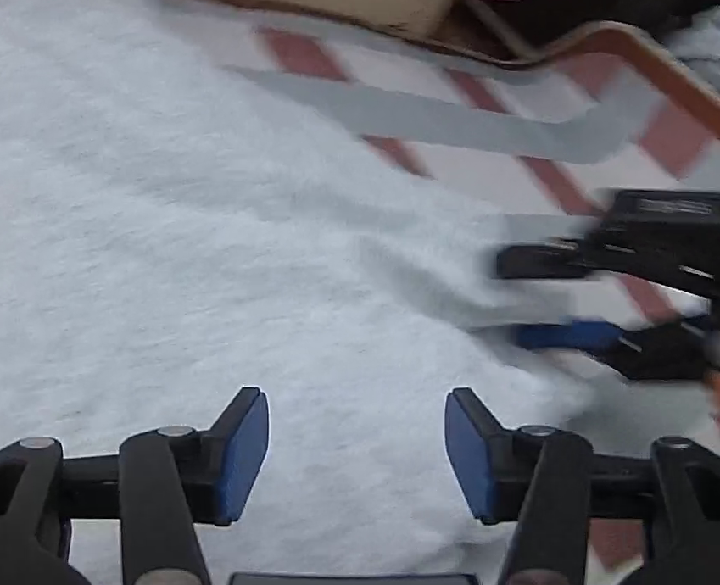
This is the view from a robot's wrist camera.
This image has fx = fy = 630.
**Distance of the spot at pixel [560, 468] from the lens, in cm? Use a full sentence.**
From the viewpoint of this photo, the spot at pixel [560, 468] is 9.2 cm away.

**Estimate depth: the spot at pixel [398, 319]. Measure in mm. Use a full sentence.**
Looking through the camera, the spot at pixel [398, 319] is about 272 mm away.

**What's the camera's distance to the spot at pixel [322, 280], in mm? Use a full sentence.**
In this image, the depth of the spot at pixel [322, 280] is roughly 271 mm.

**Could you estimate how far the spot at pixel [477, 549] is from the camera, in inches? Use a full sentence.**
The range from the camera to the spot at pixel [477, 549] is 8.0 in.

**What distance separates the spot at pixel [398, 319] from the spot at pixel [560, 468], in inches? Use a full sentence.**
The 3D distance between the spot at pixel [398, 319] and the spot at pixel [560, 468] comes to 7.1 in.

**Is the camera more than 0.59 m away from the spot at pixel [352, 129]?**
No

